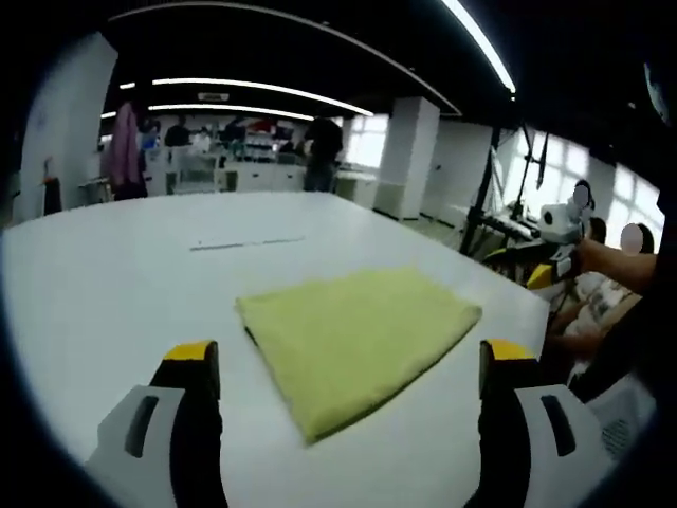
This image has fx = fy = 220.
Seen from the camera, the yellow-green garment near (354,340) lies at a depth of twenty-seven centimetres.
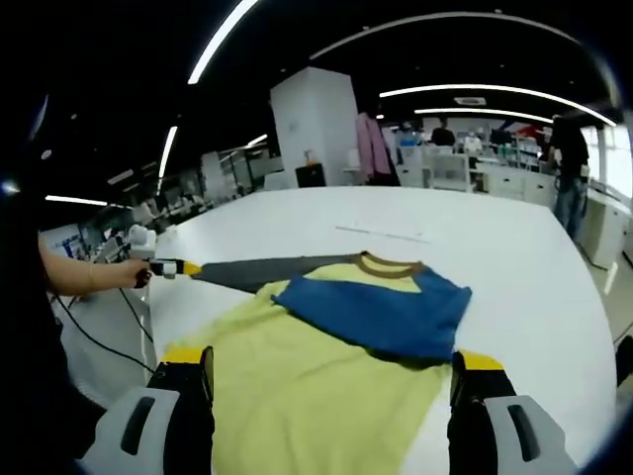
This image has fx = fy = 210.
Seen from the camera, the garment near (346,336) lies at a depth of twenty-five centimetres.
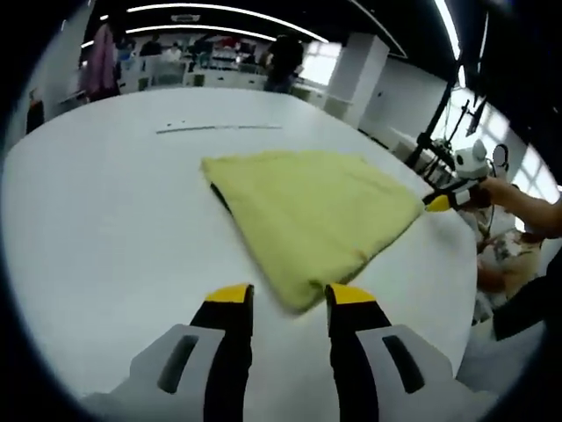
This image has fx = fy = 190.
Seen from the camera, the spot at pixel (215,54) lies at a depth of three hundred seventy-five centimetres.
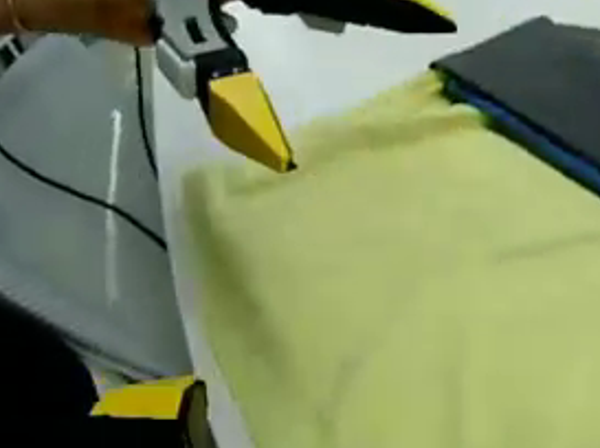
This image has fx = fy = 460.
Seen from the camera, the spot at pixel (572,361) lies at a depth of seventeen centimetres.
